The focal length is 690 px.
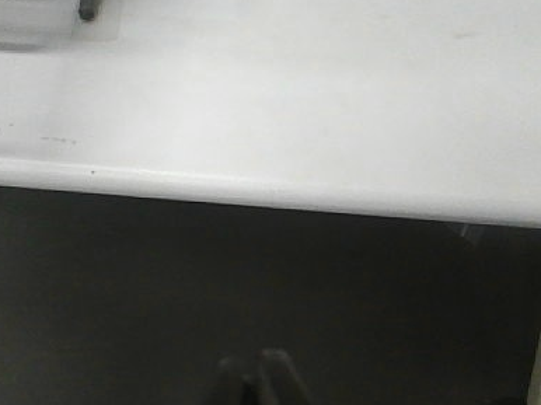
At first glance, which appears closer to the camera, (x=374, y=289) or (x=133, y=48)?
(x=133, y=48)

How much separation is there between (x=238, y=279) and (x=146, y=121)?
28.82 inches

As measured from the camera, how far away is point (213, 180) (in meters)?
0.401

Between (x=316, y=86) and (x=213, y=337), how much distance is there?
2.376 feet

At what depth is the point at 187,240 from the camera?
1.149m

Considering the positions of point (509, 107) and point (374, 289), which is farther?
point (374, 289)

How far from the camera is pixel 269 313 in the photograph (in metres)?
1.106

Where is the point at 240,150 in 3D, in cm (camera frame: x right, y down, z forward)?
(-1.8, -3.1, 41.0)

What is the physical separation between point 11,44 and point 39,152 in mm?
83

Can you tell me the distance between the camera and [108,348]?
3.530 ft

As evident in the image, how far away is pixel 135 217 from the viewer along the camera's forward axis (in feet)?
3.737

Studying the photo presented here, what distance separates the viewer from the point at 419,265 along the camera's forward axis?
3.762ft

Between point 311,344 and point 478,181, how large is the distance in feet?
2.363

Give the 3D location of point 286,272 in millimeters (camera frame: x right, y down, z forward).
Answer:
(26, 116, 1134)

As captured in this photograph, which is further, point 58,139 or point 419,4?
point 419,4

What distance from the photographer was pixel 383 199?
401 mm

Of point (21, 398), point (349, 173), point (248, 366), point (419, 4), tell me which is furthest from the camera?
point (21, 398)

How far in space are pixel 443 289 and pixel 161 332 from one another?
0.461 m

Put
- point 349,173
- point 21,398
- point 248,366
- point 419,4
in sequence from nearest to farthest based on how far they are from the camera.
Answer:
point 248,366
point 349,173
point 419,4
point 21,398

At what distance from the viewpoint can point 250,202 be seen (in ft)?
1.330

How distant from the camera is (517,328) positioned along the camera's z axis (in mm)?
1107

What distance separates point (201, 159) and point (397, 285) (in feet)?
2.569

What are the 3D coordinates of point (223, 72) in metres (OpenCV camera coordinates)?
(-0.030, -0.082, 0.435)
